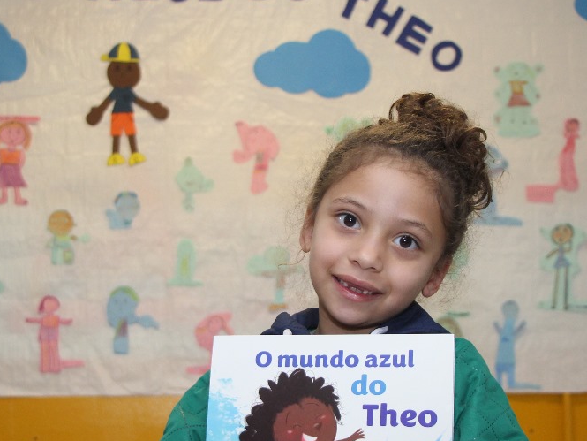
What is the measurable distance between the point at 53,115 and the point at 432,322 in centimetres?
174

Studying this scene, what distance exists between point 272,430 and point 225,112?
68.8 inches

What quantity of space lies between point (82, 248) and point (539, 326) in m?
1.25

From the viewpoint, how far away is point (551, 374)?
263 cm

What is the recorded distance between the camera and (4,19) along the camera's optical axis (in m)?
2.62

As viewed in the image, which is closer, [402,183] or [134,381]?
[402,183]

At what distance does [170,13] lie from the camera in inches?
105

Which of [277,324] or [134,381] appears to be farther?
[134,381]

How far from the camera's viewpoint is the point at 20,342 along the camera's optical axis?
2526 mm

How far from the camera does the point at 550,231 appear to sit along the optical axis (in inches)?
105

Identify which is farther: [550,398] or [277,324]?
[550,398]

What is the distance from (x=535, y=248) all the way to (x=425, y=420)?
5.82ft

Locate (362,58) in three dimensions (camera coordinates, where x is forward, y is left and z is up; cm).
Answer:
(267, -19, 44)

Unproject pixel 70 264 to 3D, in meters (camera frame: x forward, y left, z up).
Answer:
(2.56, 0.59, -0.12)

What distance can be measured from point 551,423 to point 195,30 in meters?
1.45

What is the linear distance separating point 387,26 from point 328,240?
1709 mm

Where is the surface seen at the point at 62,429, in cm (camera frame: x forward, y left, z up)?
(253, 61, -55)

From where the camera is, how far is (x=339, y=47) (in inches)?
105

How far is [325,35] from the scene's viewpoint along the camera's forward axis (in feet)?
8.79

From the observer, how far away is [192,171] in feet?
8.55

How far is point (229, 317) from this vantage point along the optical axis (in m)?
2.57
